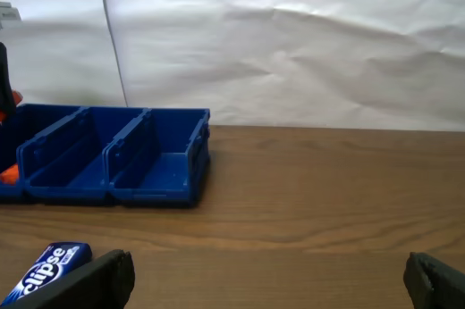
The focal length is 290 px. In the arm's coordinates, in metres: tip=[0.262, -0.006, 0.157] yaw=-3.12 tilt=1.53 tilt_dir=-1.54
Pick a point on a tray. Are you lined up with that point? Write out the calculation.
Tray: at (105, 155)
Spot straight below the gripper: below the image
Gap right in the image ≈ -0.199 m
Gap up in the image ≈ 0.223 m
Image right, in the arm's axes = (cos(yaw), sin(yaw)) = (cos(-3.12), sin(-3.12)) = (-1.000, -0.022)
Image up, in the arm's axes = (-sin(yaw), cos(yaw)) = (0.022, -1.000)
Move = gap right · image right + gap up · image up = -0.199 · (-1.000, -0.022) + 0.223 · (0.022, -1.000) = (0.204, -0.219) m
New position = tip + move = (0.262, -0.006) + (0.204, -0.219) = (0.466, -0.225) m
Distance to move = √(0.204² + (-0.219)²) = 0.299 m
Lined up (within 0.02 m)? 0.299 ≥ 0.02, so no
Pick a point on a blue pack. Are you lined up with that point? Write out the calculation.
Blue pack: at (50, 267)
Spot straight below the gripper: below the image
Gap right in the image ≈ -0.198 m
Gap up in the image ≈ 0.101 m
Image right, in the arm's axes = (cos(yaw), sin(yaw)) = (cos(-3.12), sin(-3.12)) = (-1.000, -0.022)
Image up, in the arm's axes = (-sin(yaw), cos(yaw)) = (0.022, -1.000)
Move = gap right · image right + gap up · image up = -0.198 · (-1.000, -0.022) + 0.101 · (0.022, -1.000) = (0.200, -0.097) m
New position = tip + move = (0.262, -0.006) + (0.200, -0.097) = (0.462, -0.103) m
Distance to move = √(0.200² + (-0.097)²) = 0.222 m
Lined up (within 0.02 m)? 0.222 ≥ 0.02, so no
